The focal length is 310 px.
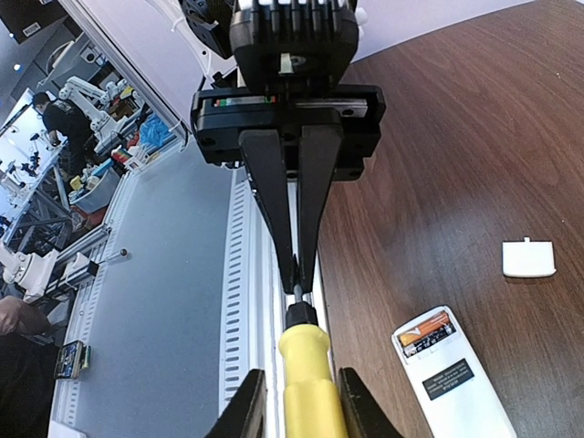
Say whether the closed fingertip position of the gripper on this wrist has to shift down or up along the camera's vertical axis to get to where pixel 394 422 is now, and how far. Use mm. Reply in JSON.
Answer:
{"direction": "down", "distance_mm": 108}

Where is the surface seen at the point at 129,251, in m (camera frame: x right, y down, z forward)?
(-0.327, 0.067, 0.543)

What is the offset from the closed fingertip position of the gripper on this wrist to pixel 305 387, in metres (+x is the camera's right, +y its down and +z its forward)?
(0.001, -0.008, -0.015)

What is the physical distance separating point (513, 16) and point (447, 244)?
0.548 m

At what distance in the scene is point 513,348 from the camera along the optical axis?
187mm

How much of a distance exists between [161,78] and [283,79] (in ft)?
2.040

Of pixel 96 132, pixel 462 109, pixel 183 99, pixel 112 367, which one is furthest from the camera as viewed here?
pixel 96 132

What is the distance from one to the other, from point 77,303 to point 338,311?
1.947 ft

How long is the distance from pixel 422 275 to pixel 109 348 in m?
0.469

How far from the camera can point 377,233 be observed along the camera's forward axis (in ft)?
1.036

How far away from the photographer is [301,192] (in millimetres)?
141

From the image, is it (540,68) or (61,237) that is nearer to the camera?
(540,68)

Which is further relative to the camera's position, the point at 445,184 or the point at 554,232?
the point at 445,184

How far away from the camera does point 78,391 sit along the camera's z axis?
386 millimetres

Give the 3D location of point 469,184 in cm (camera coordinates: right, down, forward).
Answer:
(18.3, -3.4, 29.1)

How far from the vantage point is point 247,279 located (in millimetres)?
359

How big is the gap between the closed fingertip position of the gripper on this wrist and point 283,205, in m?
0.076

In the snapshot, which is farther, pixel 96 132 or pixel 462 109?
pixel 96 132

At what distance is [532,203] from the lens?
0.242m

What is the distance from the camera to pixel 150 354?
0.360 meters

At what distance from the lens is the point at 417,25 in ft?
1.680

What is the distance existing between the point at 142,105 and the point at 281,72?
1.216m

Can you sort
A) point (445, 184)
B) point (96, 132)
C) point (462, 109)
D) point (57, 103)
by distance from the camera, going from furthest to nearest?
point (57, 103), point (96, 132), point (462, 109), point (445, 184)

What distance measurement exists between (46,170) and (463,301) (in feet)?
12.400

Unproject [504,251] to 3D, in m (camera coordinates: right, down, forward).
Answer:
(0.185, 0.030, 0.232)

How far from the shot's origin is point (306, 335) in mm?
97

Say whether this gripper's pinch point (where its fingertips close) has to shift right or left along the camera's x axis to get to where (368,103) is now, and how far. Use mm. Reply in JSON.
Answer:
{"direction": "right", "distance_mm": 36}
